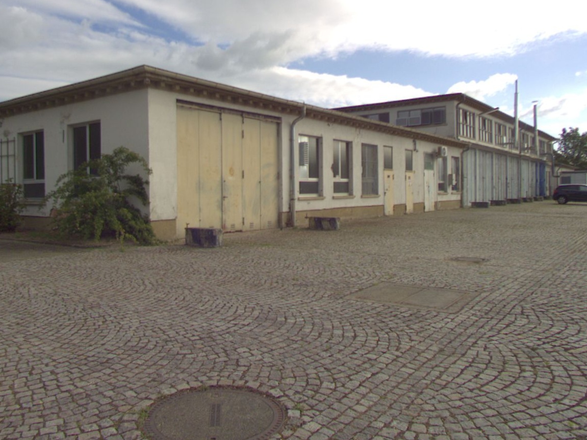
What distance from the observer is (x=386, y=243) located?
13266 millimetres

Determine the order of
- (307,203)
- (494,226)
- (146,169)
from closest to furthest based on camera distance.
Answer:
(146,169)
(307,203)
(494,226)

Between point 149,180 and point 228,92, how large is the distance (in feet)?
11.7

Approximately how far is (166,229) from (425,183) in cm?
1895

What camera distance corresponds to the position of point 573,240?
15098 mm

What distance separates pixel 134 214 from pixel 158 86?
3.18 m

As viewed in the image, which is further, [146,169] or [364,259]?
[146,169]

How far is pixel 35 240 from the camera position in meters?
12.9

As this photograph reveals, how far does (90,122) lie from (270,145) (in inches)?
232

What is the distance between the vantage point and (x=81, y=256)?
1020 centimetres

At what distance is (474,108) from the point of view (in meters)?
37.8

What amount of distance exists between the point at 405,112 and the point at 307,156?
1951 cm

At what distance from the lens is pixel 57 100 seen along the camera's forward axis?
46.2ft

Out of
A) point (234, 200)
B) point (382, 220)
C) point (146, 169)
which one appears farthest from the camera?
point (382, 220)

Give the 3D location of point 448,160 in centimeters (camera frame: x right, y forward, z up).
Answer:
(944, 3196, 357)

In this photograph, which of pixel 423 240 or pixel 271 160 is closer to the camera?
pixel 423 240

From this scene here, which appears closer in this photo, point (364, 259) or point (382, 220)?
point (364, 259)

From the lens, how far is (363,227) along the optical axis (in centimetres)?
1820

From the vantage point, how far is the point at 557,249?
13021mm

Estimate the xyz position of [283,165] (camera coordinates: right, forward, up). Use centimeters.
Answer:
(-36, 1728, 180)

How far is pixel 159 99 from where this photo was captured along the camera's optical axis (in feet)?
41.3

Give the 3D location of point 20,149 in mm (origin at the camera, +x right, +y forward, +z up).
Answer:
(-9059, 16060, 2251)

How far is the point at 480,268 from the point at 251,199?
8.36m
